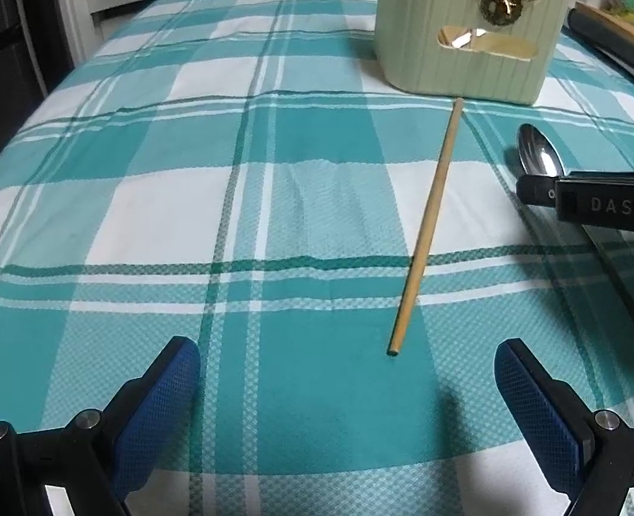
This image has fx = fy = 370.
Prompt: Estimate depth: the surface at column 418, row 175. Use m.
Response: 0.218 metres.

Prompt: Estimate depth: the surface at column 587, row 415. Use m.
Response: 0.064 metres.

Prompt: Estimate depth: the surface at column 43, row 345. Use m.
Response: 0.144 metres.

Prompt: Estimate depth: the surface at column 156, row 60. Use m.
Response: 0.347 metres.

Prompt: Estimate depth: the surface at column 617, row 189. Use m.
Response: 0.109 metres.

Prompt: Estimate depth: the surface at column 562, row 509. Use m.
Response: 0.097 metres.

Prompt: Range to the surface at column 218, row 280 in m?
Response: 0.171 metres.

